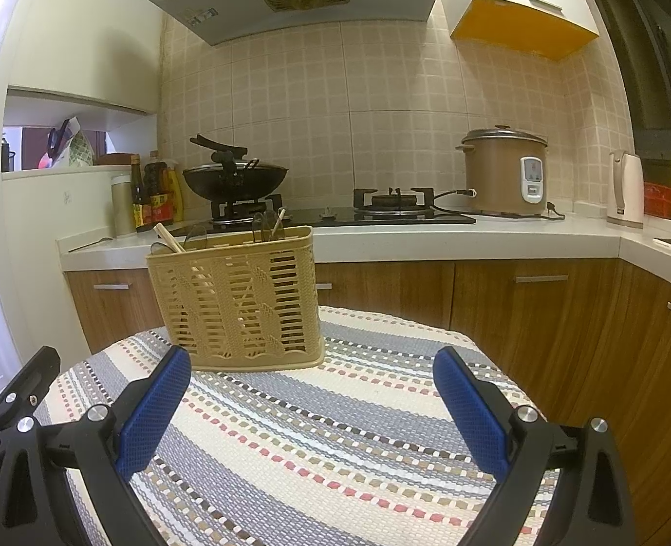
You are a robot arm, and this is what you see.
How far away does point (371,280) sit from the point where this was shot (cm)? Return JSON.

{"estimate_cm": 54.5}

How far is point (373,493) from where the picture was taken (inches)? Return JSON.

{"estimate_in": 6.6}

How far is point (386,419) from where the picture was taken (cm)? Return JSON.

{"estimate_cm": 24.0}

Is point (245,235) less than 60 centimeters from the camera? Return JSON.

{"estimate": true}

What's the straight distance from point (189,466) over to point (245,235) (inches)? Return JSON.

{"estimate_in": 10.2}

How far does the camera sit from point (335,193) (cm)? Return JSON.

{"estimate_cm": 107.7}

